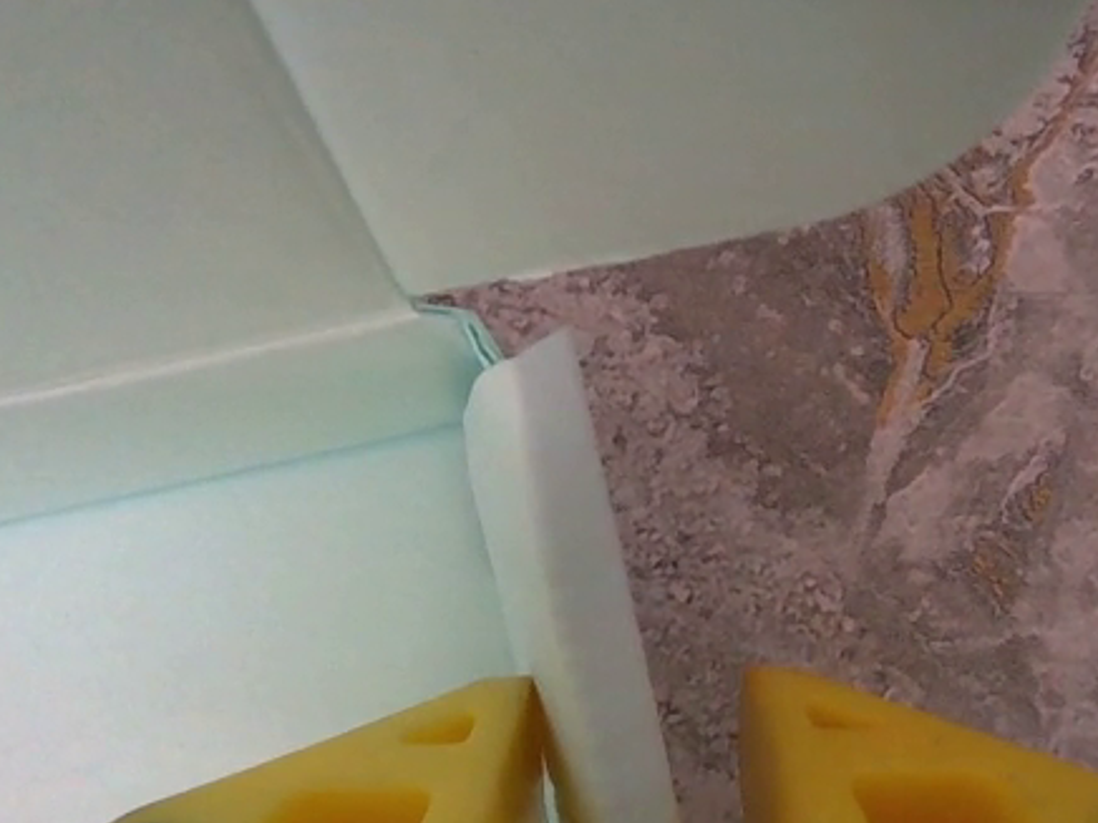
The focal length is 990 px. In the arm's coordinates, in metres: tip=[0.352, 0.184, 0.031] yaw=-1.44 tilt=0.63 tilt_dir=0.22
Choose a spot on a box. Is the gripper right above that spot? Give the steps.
Box: at (230, 49)
Where the gripper would land: (644, 723)
Gap right in the picture ≈ -0.041 m
Gap up in the picture ≈ 0.069 m
Picture right, in the arm's axes = (cos(yaw), sin(yaw)) = (cos(-1.44), sin(-1.44)) = (0.130, -0.991)
Picture up, in the arm's axes = (-sin(yaw), cos(yaw)) = (0.991, 0.130)
Move = gap right * picture right + gap up * picture up = -0.041 * (0.130, -0.991) + 0.069 * (0.991, 0.130) = (0.063, 0.050) m
New position = tip + move = (0.352, 0.184) + (0.063, 0.050) = (0.415, 0.234) m
Length of the move = sqrt(0.063^2 + 0.050^2) = 0.080 m
Lined up (within 0.02 m)? 0.080 >= 0.02, so no
